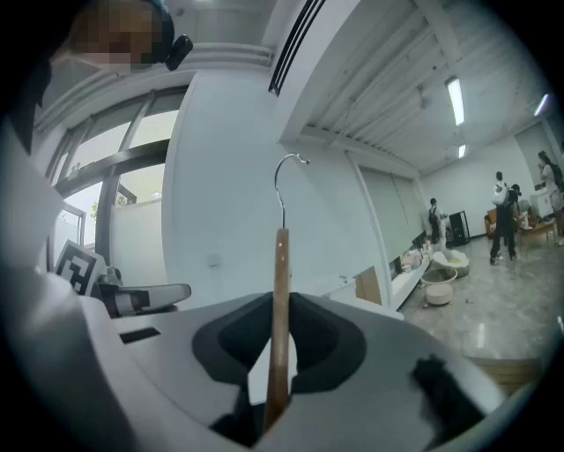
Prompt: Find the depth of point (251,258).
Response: around 1013 mm

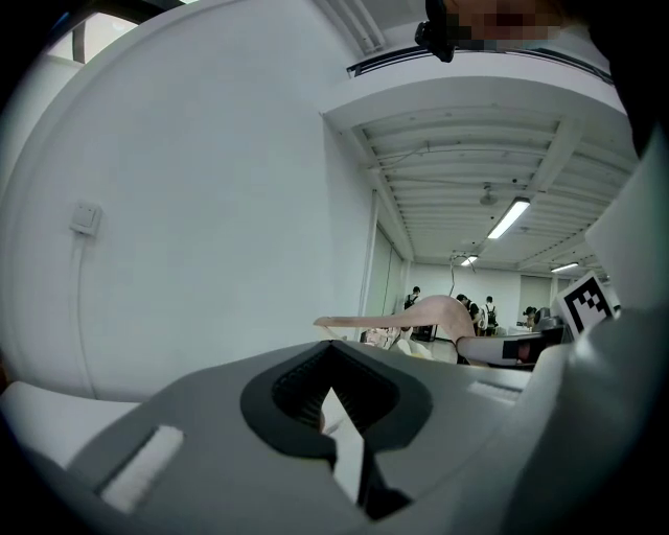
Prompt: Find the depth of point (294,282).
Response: around 863 mm

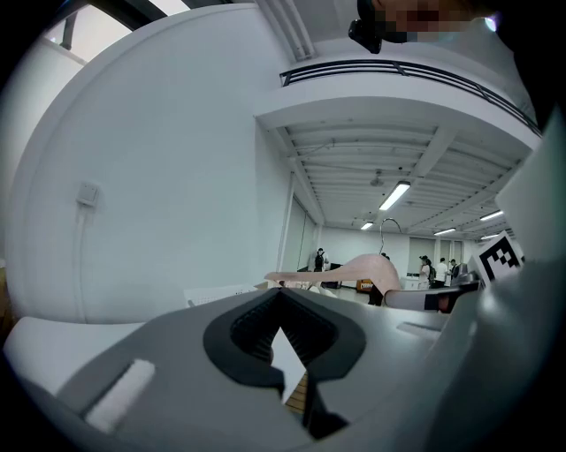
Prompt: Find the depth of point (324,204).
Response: around 4000 mm

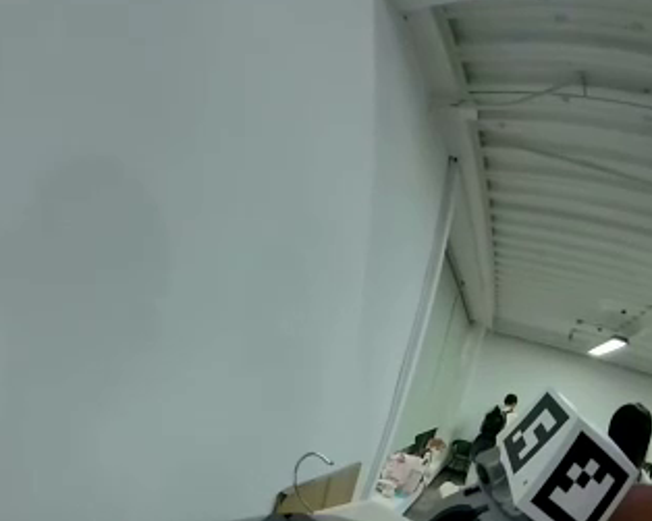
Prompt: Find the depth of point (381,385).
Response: around 1304 mm

